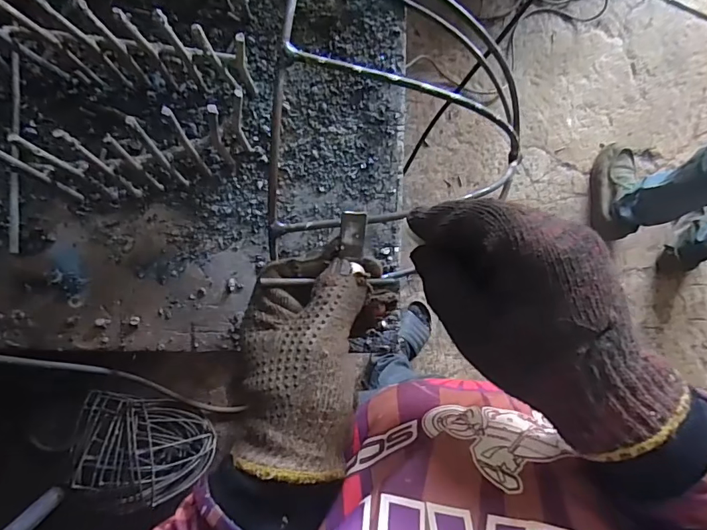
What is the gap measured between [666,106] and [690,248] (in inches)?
18.90

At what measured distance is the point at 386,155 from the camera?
0.368 metres

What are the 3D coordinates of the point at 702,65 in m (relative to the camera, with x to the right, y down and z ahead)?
(1.133, -0.649, 1.487)

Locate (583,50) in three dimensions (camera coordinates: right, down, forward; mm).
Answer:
(720, -672, 1436)

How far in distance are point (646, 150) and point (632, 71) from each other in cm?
25.5

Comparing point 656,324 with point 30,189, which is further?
point 656,324

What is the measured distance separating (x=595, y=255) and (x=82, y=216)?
1.108ft

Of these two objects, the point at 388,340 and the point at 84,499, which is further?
the point at 84,499

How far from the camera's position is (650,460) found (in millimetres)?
227

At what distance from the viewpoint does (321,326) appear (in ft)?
0.840

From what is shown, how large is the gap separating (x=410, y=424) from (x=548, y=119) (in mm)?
1348

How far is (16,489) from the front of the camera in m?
1.116

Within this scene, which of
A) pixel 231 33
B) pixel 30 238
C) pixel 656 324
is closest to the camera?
pixel 30 238

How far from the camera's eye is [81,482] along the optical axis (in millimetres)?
1009

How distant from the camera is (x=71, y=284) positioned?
0.332 metres

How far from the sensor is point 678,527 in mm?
234

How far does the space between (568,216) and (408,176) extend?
0.500 meters

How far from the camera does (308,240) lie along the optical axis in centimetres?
35.7

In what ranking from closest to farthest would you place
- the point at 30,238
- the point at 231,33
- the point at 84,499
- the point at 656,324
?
the point at 30,238 < the point at 231,33 < the point at 84,499 < the point at 656,324

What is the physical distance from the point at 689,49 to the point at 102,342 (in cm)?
186.6

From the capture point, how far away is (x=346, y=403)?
255mm

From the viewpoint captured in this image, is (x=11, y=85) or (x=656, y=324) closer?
(x=11, y=85)

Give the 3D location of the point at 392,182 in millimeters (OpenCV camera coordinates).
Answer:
(31, -66, 366)
